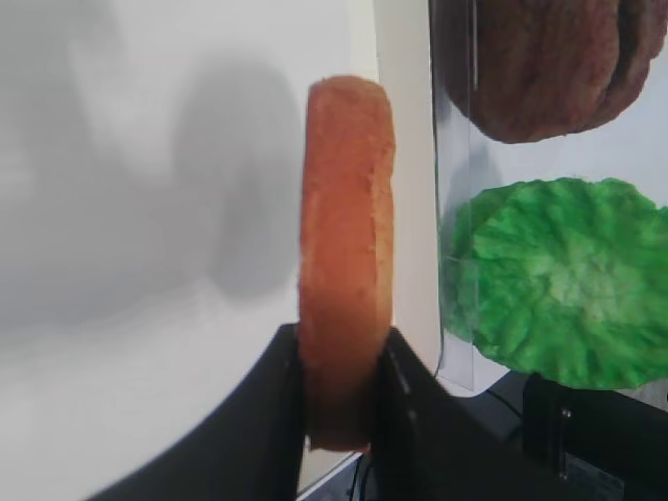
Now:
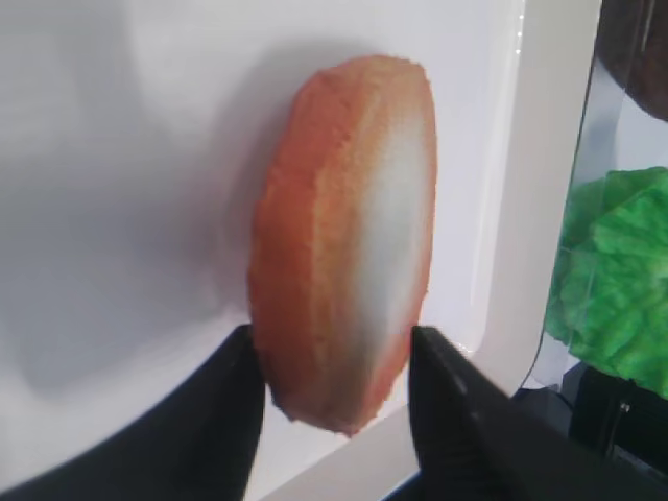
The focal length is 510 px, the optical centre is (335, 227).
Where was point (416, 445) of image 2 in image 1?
on the gripper
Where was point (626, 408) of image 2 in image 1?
[568, 414]
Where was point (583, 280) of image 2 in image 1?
[473, 284]
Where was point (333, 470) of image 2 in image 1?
hidden
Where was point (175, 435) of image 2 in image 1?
on the gripper
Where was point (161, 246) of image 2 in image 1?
[69, 272]
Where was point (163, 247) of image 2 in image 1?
[71, 272]
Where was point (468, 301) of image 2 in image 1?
hidden
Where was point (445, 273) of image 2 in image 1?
hidden
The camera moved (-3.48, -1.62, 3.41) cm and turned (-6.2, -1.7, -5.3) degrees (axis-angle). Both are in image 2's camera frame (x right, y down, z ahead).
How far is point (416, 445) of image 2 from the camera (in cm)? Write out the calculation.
In image 1: it moves with the camera, so can't triangulate
Depth by eye ≈ 11.2 cm
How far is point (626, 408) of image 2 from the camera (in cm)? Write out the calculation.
In image 1: (568, 414)
Lens distortion: small
Corrected for the turn = (568, 414) rotated by (6.2, 1.7, 5.3) degrees = (562, 376)
Shift in x = 562 − 626 = -64 px
Pixels from centre = 562 − 335 = 227 px
Depth = (focal length × move right − pixels from centre × move ahead) / shift = (510 × (-3.48) − 227 × 3.41) / (-64) = (-1774.8 − 774.07) / (-64) = -2548.87 / (-64) = 39.8 cm
